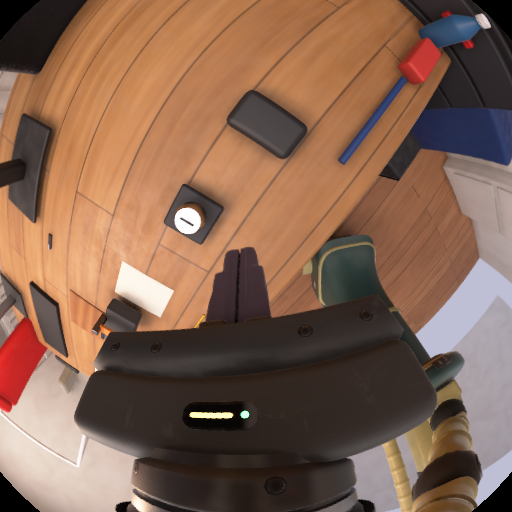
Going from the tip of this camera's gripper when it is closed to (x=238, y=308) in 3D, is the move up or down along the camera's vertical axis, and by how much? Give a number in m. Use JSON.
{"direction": "down", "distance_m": 0.022}

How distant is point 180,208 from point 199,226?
43 millimetres

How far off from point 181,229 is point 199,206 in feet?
0.158

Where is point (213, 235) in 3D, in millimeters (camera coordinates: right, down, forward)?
(-80, -39, 373)

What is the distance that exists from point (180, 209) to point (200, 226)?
4.3 cm

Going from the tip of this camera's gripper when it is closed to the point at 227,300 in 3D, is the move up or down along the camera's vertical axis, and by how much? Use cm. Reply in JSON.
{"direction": "down", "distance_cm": 1.9}

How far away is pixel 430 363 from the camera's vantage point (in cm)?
32.3

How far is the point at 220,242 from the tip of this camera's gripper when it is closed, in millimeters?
237

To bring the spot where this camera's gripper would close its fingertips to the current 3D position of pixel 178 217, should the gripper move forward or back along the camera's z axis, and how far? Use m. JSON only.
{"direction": "forward", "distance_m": 0.153}

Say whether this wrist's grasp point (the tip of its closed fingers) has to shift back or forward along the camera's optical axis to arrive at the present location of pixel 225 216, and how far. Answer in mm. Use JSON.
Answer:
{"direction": "forward", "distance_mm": 204}

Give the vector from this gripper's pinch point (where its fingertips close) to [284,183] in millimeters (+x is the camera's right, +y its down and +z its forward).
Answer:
(60, -129, 181)

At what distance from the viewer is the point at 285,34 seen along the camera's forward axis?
195 millimetres

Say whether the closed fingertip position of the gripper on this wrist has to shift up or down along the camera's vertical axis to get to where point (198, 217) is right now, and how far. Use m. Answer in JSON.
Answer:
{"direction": "up", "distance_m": 0.064}

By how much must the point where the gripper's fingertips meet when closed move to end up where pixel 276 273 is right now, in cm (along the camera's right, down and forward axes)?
(5.3, 3.4, 26.7)

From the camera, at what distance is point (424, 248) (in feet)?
4.266

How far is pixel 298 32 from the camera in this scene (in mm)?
191

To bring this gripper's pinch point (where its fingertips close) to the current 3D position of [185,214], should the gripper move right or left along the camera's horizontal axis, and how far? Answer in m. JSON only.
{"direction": "left", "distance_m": 0.102}

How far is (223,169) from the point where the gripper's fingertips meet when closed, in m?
0.226

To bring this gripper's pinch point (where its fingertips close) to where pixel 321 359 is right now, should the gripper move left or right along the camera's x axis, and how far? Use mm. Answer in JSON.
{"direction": "right", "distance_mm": 28}

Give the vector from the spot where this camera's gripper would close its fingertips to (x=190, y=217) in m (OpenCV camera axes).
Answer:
(-0.094, -0.064, 0.155)
